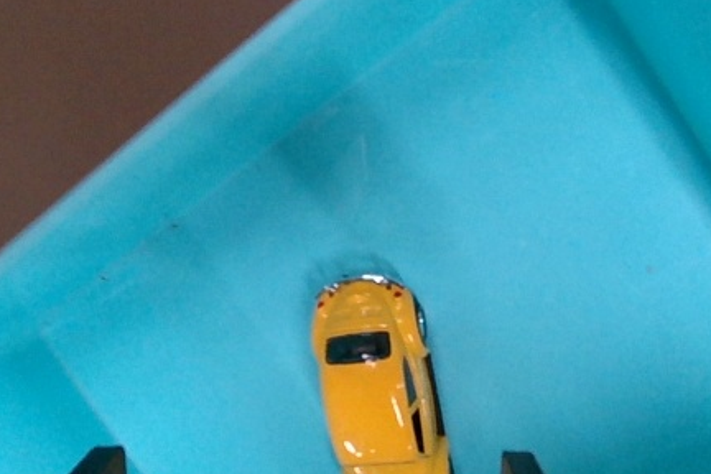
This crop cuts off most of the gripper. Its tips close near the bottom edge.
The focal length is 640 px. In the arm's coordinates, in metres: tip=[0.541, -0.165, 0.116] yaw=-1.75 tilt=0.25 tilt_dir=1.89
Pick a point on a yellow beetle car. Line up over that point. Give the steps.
Yellow beetle car: at (382, 397)
Where the gripper would land: (373, 349)
Error right in the image ≈ 0.003 m
Error up in the image ≈ -0.019 m
Image right, in the arm's axes = (cos(yaw), sin(yaw)) = (cos(-1.75), sin(-1.75)) = (-0.178, -0.984)
Image up, in the arm's axes = (-sin(yaw), cos(yaw)) = (0.984, -0.178)
Move = error right × image right + error up × image up = 0.003 × (-0.178, -0.984) + (-0.019) × (0.984, -0.178) = (-0.019, 0.000) m
Target = tip + move = (0.541, -0.165) + (-0.019, 0.000) = (0.522, -0.165) m
Length of the move = √((-0.019)² + 0.000²) = 0.019 m
Lined up before the move (within 0.02 m)? 0.019 < 0.02, so yes
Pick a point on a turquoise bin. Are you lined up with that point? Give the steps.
Turquoise bin: at (687, 246)
Where the gripper would land: (373, 349)
Error right in the image ≈ 0.114 m
Error up in the image ≈ 0.033 m
Image right, in the arm's axes = (cos(yaw), sin(yaw)) = (cos(-1.75), sin(-1.75)) = (-0.178, -0.984)
Image up, in the arm's axes = (-sin(yaw), cos(yaw)) = (0.984, -0.178)
Move = error right × image right + error up × image up = 0.114 × (-0.178, -0.984) + 0.033 × (0.984, -0.178) = (0.012, -0.118) m
Target = tip + move = (0.541, -0.165) + (0.012, -0.118) = (0.553, -0.283) m
Length of the move = √(0.012² + (-0.118)²) = 0.119 m
Lined up (within 0.02 m)? 0.119 ≥ 0.02, so no
